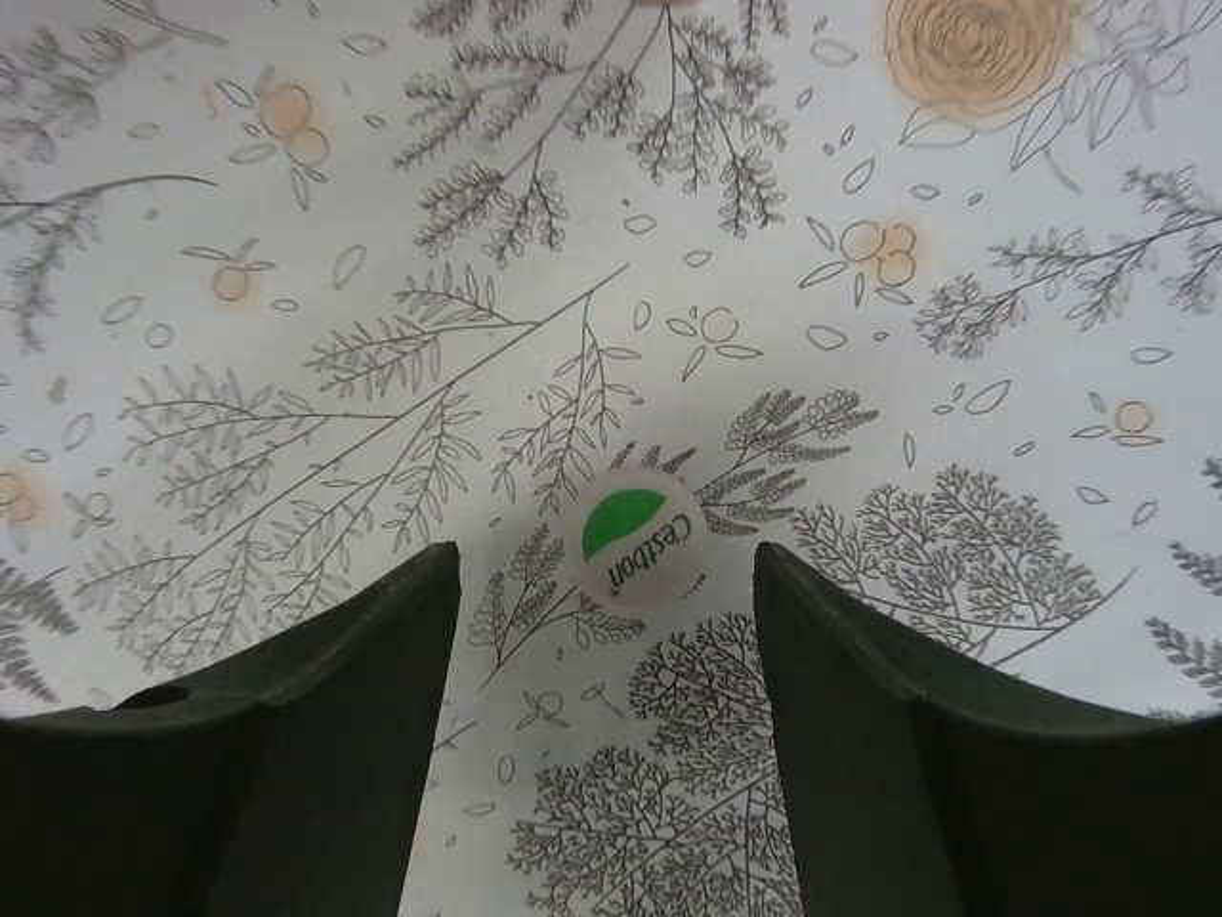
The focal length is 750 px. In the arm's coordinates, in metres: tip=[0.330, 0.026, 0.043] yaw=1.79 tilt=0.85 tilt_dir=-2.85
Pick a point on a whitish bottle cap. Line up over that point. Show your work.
Whitish bottle cap: pixel (640, 541)
Where the gripper would land: (614, 547)
Gap right in the picture ≈ 0.006 m
Gap up in the picture ≈ 0.001 m
Picture right, in the arm's axes = (cos(yaw), sin(yaw)) = (cos(1.79), sin(1.79)) = (-0.217, 0.976)
Picture up, in the arm's axes = (-sin(yaw), cos(yaw)) = (-0.976, -0.217)
Move = gap right * picture right + gap up * picture up = 0.006 * (-0.217, 0.976) + 0.001 * (-0.976, -0.217) = (-0.002, 0.006) m
Target = tip + move = (0.330, 0.026) + (-0.002, 0.006) = (0.328, 0.032) m
Distance to move = sqrt((-0.002)^2 + 0.006^2) = 0.006 m
Lined up to begin with (within 0.02 m)? 0.006 < 0.02, so yes
